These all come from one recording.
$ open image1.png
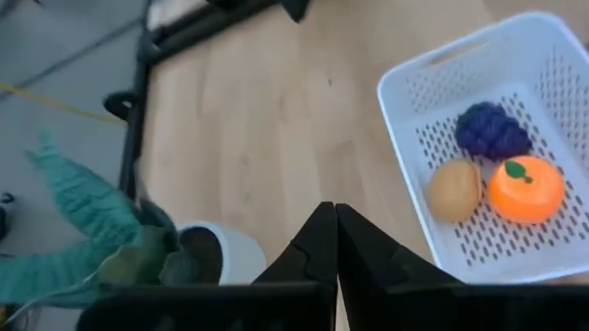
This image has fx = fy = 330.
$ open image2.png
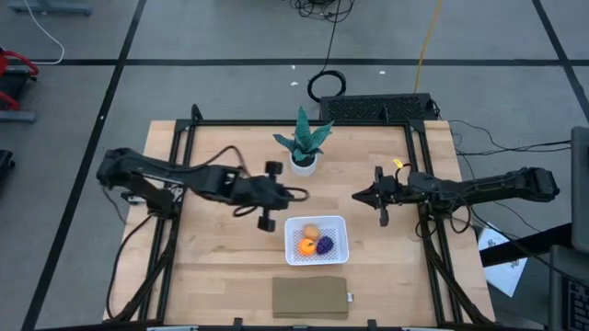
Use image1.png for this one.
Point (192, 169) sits 47.5 cm from the camera.
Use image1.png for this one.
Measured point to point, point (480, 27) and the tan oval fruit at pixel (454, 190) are 20.1 cm apart.
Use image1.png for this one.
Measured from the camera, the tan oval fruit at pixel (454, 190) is 27.7 cm away.
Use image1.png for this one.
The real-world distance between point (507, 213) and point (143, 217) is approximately 30.2 cm.
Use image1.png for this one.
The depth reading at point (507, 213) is 25.7 cm.
